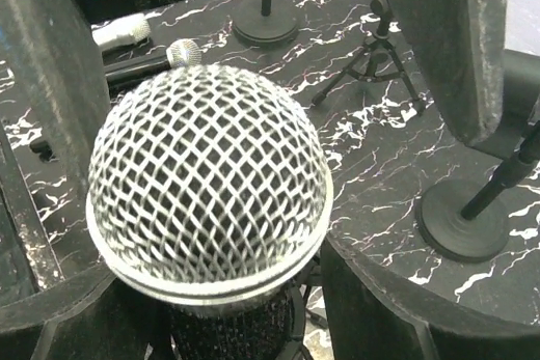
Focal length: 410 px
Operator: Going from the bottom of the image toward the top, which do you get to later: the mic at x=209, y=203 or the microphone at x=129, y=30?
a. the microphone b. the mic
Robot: a
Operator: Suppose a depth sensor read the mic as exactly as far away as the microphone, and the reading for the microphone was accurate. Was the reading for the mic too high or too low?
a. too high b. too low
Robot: a
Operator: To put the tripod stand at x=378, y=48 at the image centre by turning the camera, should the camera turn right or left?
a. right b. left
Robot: a
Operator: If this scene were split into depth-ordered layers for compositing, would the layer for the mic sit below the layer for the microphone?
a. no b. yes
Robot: a
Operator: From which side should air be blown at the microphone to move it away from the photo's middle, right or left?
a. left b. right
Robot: b
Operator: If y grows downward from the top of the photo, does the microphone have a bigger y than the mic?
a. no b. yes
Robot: a
